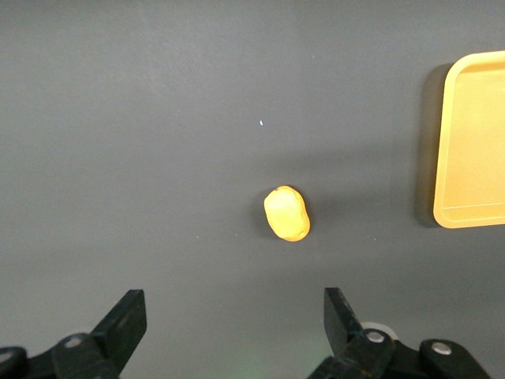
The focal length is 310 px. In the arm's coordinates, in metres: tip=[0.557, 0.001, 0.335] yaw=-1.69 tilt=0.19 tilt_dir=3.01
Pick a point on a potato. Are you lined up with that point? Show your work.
Potato: pixel (286, 213)
Going straight down, the gripper lands at: (248, 173)
Offset right in the picture ≈ 0.058 m
Offset up in the picture ≈ -0.055 m
Picture right, in the arm's axes = (cos(yaw), sin(yaw)) = (cos(-1.69), sin(-1.69)) = (-0.119, -0.993)
Picture up, in the arm's axes = (-sin(yaw), cos(yaw)) = (0.993, -0.119)
Move = offset right * picture right + offset up * picture up = 0.058 * (-0.119, -0.993) + (-0.055) * (0.993, -0.119) = (-0.062, -0.051) m
Target = tip + move = (0.557, 0.001) + (-0.062, -0.051) = (0.495, -0.050) m
Length of the move = sqrt((-0.062)^2 + (-0.051)^2) = 0.080 m
Lined up (within 0.02 m)? 0.080 >= 0.02, so no
